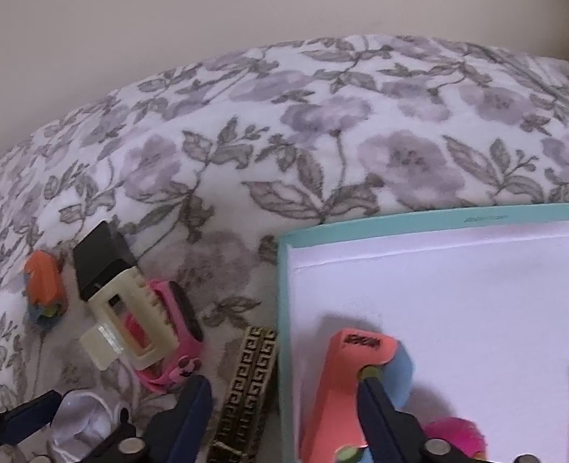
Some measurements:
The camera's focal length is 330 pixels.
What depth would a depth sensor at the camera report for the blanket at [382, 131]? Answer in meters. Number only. 0.234
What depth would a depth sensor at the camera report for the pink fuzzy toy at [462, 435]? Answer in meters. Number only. 0.096
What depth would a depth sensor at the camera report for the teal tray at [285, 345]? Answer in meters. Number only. 0.142
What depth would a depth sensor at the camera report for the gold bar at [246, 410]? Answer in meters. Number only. 0.141
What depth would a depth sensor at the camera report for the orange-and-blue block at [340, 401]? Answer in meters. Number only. 0.126
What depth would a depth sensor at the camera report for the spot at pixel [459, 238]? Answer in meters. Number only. 0.170
